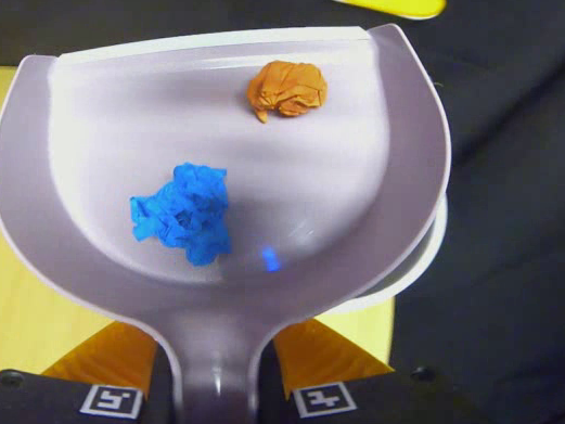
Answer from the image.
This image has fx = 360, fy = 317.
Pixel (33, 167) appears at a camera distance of 0.135 m.
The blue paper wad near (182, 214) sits 0.151 m from the camera.
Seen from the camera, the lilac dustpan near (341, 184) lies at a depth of 0.158 m.
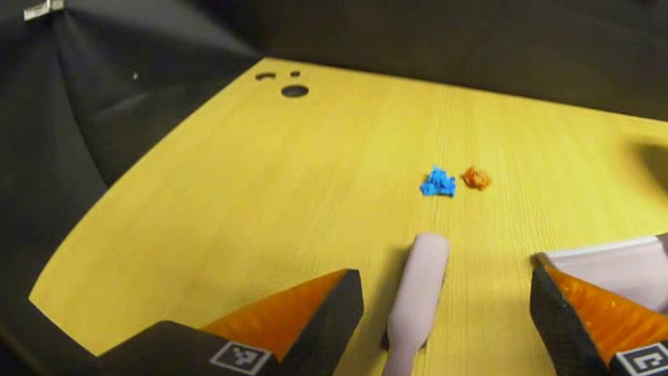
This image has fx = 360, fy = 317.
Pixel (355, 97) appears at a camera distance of 0.658 m.
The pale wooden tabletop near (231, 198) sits 0.490 m from the camera.
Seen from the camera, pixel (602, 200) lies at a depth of 0.427 m.
